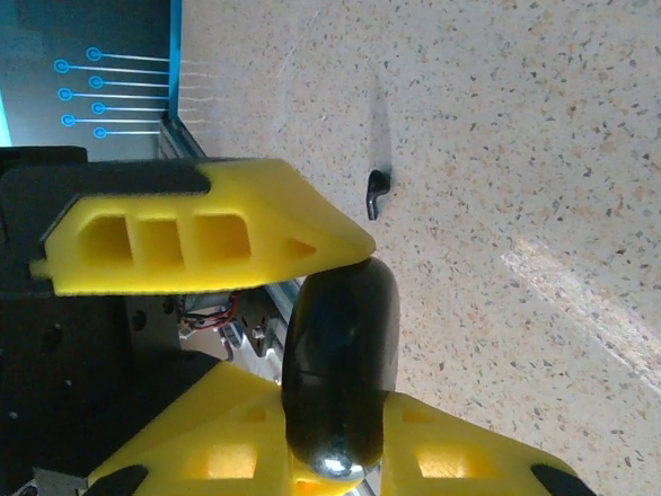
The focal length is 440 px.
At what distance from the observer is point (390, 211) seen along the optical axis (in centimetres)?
26.9

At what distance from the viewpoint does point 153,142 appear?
69.3 cm

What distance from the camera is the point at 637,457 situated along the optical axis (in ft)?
0.556

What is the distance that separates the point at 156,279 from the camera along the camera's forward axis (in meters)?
0.087

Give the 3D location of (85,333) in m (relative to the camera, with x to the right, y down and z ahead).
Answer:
(-0.067, 0.023, 0.119)

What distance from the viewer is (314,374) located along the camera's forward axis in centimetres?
8.0

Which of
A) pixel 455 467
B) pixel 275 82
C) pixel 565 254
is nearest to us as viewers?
pixel 455 467

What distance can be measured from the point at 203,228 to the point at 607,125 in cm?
15.4

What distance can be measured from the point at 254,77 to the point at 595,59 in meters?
0.296

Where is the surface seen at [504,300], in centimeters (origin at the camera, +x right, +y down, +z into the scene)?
(8.3, 2.5, 21.0)

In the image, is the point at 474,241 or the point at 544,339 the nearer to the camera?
the point at 544,339

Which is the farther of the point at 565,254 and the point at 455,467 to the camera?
the point at 565,254

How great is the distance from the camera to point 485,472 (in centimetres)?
6.4

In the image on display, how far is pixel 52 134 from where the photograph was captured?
609 mm

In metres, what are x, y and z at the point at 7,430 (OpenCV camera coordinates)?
(-0.074, 0.042, 0.100)

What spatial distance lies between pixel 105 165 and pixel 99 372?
0.068 meters

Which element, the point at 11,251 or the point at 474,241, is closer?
the point at 11,251

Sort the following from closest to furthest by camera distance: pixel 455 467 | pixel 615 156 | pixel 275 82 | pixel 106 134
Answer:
pixel 455 467 → pixel 615 156 → pixel 275 82 → pixel 106 134

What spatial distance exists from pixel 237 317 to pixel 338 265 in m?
0.418

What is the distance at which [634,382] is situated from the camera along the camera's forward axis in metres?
0.167

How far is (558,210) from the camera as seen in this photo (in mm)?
182

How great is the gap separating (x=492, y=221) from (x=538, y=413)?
92mm

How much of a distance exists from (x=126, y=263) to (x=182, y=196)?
0.018 meters
